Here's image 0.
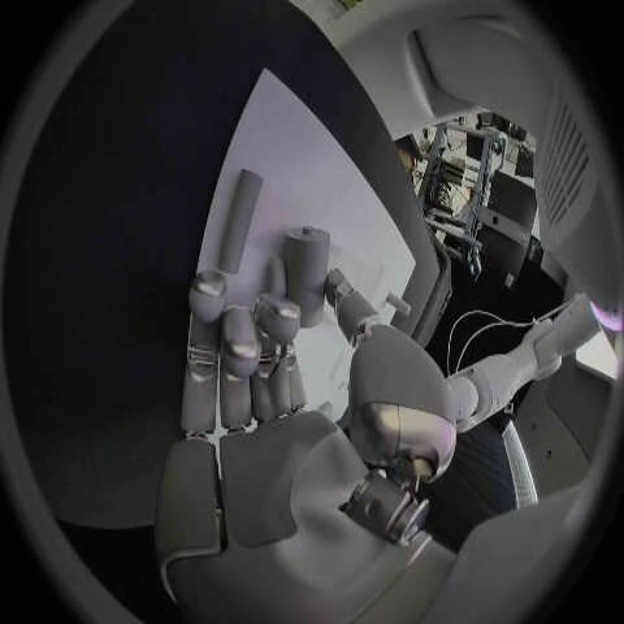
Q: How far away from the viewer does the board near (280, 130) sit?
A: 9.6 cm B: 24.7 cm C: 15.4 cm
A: A
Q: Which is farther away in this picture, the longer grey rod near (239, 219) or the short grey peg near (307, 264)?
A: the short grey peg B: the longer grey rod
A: A
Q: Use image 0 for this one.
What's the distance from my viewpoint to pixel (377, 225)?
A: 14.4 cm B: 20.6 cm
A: B
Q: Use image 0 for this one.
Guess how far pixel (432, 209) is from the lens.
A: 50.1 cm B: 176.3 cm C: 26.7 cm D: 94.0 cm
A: D
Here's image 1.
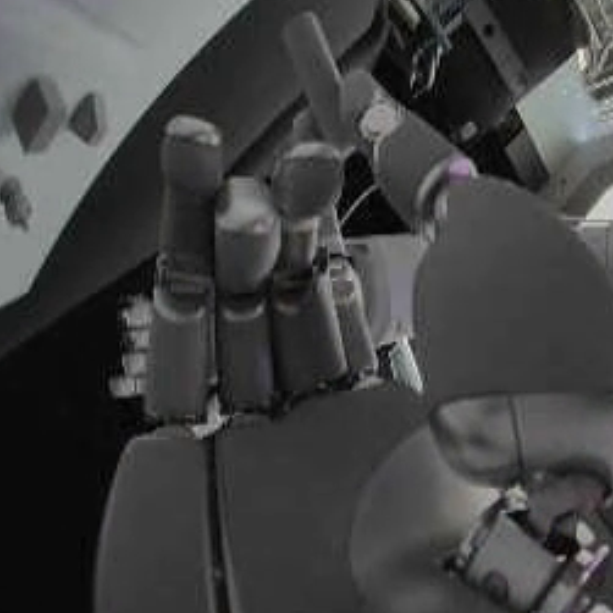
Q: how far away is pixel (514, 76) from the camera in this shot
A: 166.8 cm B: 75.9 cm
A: B
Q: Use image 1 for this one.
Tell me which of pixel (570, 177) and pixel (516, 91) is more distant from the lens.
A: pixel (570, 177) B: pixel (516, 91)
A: A
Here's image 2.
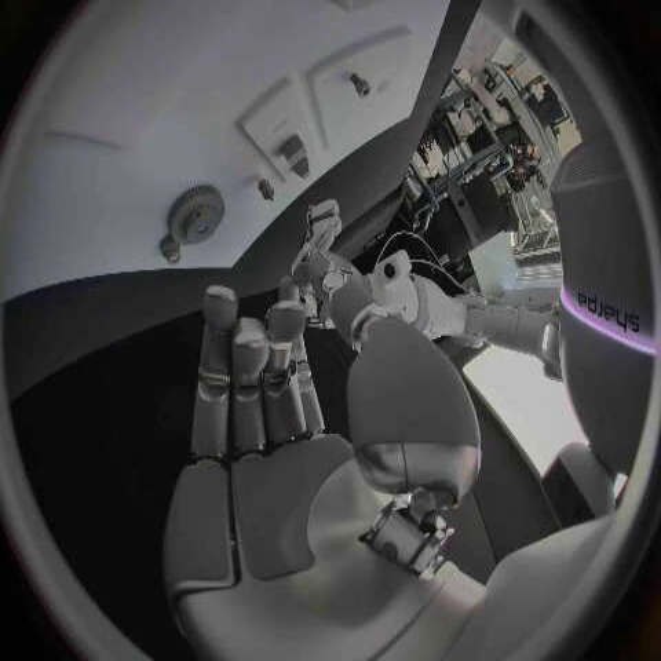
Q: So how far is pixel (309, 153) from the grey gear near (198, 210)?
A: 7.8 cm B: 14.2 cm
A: B
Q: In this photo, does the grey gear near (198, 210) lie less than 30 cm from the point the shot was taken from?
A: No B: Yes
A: B
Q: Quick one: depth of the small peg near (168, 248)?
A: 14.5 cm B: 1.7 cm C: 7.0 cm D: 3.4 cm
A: A
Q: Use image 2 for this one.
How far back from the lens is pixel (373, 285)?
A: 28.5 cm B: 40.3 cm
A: A
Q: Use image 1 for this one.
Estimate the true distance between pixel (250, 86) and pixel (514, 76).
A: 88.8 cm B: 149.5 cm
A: A
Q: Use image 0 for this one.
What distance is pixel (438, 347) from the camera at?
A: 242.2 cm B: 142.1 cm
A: A
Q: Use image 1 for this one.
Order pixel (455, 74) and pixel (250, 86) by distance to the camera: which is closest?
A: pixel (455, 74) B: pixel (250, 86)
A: B
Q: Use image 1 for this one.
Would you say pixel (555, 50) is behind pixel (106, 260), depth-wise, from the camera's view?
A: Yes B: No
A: A
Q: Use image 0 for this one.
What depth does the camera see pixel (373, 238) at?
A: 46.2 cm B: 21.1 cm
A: B
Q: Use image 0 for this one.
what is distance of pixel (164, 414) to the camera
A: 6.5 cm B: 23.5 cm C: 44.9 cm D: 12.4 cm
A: D
